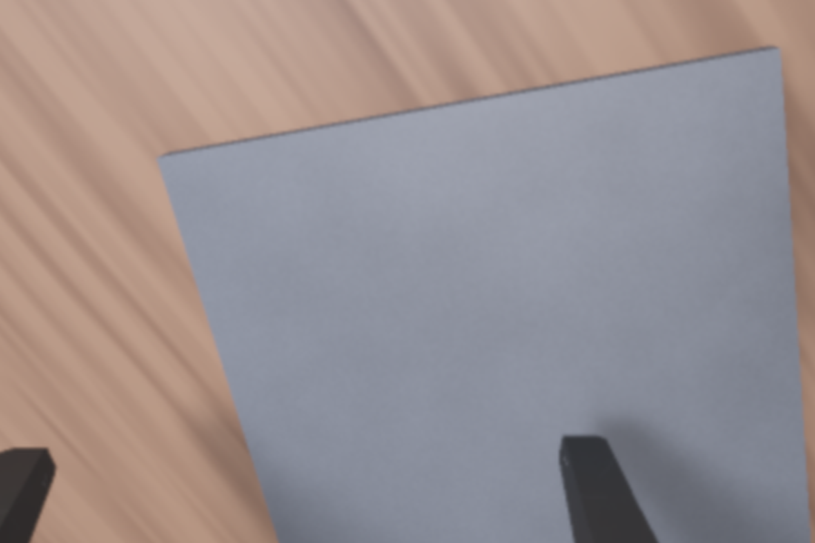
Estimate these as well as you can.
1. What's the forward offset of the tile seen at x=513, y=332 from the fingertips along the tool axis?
0.018 metres in the pointing direction.
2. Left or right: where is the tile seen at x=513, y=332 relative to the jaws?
I'm going with right.
